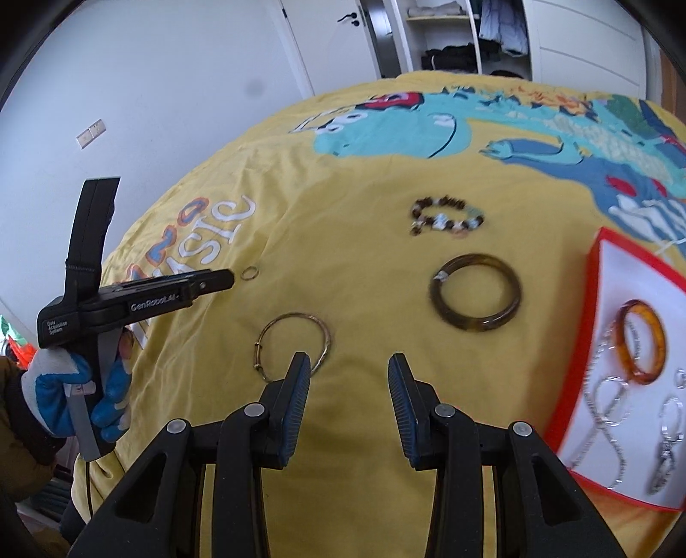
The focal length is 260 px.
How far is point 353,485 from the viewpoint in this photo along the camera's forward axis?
0.136m

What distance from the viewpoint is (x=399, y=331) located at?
0.200 meters

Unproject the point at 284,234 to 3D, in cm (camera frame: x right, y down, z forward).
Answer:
(-7.8, -7.2, 31.2)

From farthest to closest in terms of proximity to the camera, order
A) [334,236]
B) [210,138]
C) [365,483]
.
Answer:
[210,138] > [334,236] > [365,483]

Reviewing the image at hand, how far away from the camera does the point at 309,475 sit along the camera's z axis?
14.6 cm

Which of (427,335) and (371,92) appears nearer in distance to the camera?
(427,335)

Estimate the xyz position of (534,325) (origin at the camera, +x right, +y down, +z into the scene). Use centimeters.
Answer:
(14.1, 2.5, 16.5)

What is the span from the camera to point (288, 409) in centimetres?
7.7

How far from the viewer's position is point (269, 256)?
29.5cm

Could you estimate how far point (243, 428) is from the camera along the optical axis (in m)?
0.064

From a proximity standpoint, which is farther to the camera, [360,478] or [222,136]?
[222,136]

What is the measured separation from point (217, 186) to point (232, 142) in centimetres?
54.0

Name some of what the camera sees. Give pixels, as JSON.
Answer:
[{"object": "beaded bracelet", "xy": [446, 216]}, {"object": "dark brown bangle", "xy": [476, 298]}, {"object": "red-rimmed white tray", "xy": [600, 274]}, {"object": "amber bangle", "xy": [643, 341]}]

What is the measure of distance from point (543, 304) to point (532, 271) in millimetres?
34

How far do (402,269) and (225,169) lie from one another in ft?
1.777

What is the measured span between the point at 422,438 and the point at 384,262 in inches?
7.65

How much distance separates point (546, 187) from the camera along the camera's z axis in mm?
238

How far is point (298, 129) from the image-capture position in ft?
1.958
